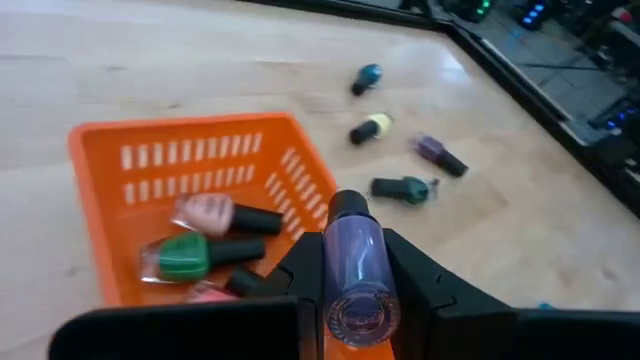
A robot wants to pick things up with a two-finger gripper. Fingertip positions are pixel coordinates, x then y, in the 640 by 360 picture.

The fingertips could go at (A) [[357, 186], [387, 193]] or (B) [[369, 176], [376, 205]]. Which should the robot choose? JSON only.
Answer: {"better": "B", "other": "finger_hits_object"}

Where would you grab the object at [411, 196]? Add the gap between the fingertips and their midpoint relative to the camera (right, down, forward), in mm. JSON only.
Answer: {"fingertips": [[390, 173], [404, 213]], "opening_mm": 43, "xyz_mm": [65, 8, 283]}

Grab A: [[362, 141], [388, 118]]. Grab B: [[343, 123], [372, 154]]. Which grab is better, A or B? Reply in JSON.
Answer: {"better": "B", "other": "finger_hits_object"}

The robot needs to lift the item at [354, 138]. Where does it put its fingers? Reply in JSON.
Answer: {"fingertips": [[354, 116], [383, 147]]}

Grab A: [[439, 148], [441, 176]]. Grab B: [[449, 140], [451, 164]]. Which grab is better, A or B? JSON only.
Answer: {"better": "A", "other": "finger_hits_object"}

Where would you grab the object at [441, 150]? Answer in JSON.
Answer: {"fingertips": [[415, 130], [462, 193]]}

